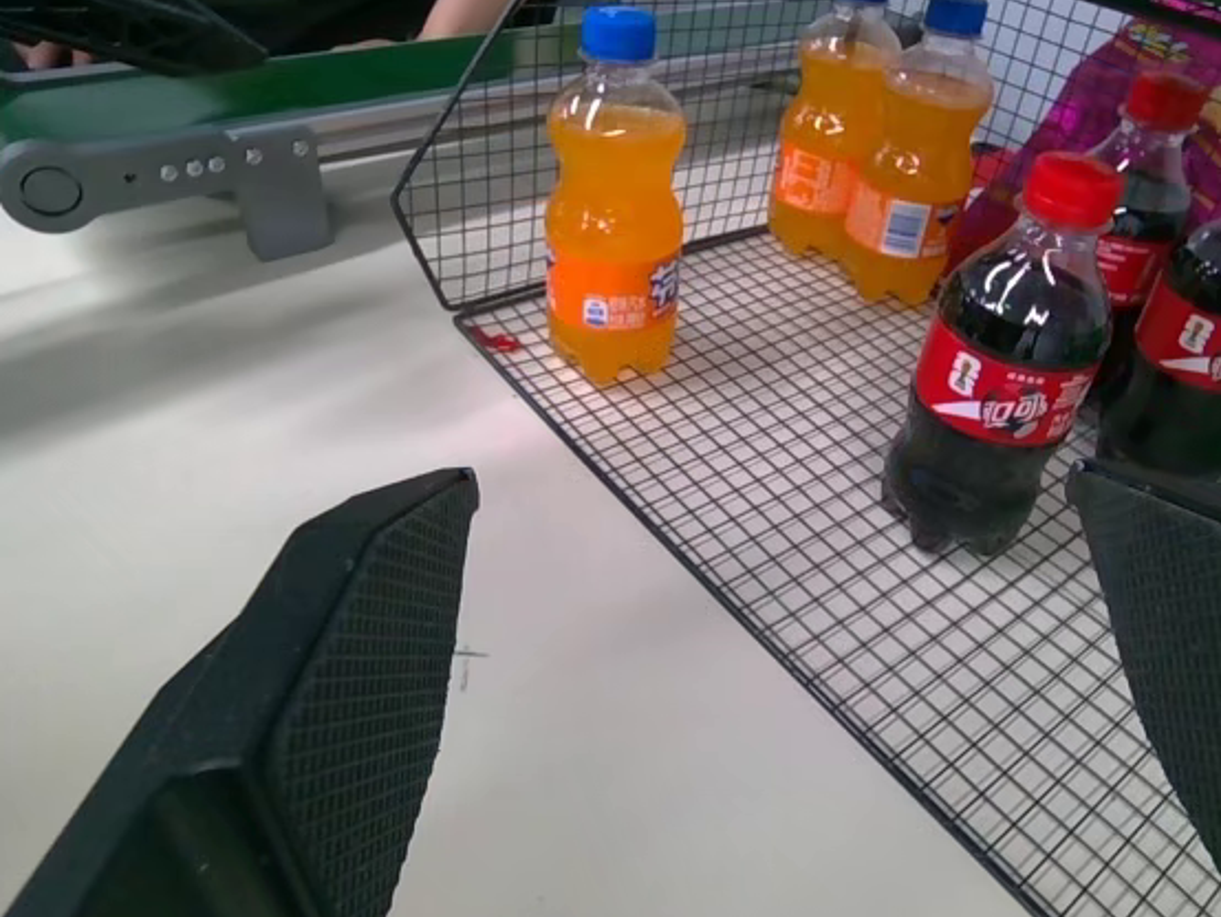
[request] Please work out how wide the bottle is. Roughly is fine. Answer in a sentence.
[reply] It measures about 53 millimeters.
[request] how long is the bottle
Roughly is fine. Answer in a sentence.
[reply] That's around 154 millimeters.
[request] How far away does the bottle sit from the point where this was shot? Roughly is fine. Answer in a sentence.
[reply] Its depth is about 361 millimeters.
